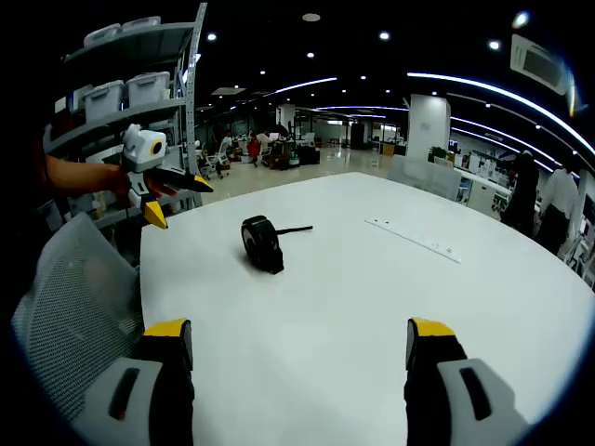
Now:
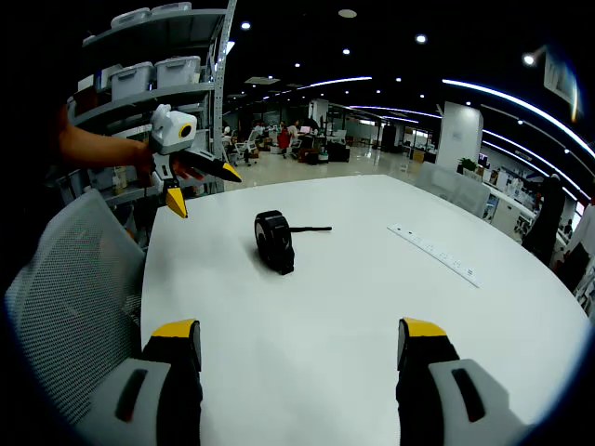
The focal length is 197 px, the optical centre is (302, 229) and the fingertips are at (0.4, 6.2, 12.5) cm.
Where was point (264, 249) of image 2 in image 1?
[253, 252]
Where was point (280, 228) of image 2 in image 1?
[267, 231]
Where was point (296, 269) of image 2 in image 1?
[286, 269]
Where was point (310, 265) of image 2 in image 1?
[298, 264]
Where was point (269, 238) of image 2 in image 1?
[257, 241]
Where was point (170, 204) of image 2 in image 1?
[150, 218]
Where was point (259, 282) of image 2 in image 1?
[251, 285]
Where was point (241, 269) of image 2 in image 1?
[231, 275]
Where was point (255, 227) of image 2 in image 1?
[242, 233]
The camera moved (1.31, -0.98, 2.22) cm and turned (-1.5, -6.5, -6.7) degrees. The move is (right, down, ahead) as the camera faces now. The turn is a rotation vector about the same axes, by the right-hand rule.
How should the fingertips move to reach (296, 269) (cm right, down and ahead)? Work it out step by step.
Same point in image 1: (286, 269)
Lens distortion: small
Corrected for the turn = (286, 269) rotated by (1.5, 6.5, 6.7) degrees = (304, 263)
Disparity in x = 304 - 296 = 8 px, too small to triangulate
Depth ≈ 34.0 cm
Right of the camera ≈ -1.0 cm
Down from the camera ≈ 7.1 cm
From the fingertips = (right, down, depth) - fingertips = (-1.0, 7.1, 34.0) - (0.4, 6.2, 12.5) = (-1.4, 0.9, 21.5) cm
If I closed now, would that point be between the fingertips? no
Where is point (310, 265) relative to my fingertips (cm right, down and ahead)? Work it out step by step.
Same point in image 1: (298, 264)
Lens distortion: small
Corrected for the turn = (298, 264) rotated by (1.5, 6.5, 6.7) degrees = (317, 259)
Disparity in x = 317 - 310 = 7 px, too small to triangulate
Depth ≈ 35.4 cm
Right of the camera = (x - centre x) * depth / focal length = (310 - 302) * 35.4 / 197 = 1.4 cm
Down from the camera = (y - centre y) * depth / focal length = (265 - 229) * 35.4 / 197 = 6.5 cm
From the fingertips = (right, down, depth) - fingertips = (1.4, 6.5, 35.4) - (0.4, 6.2, 12.5) = (1.0, 0.3, 22.9) cm
If I closed now, would that point be between the fingertips? no
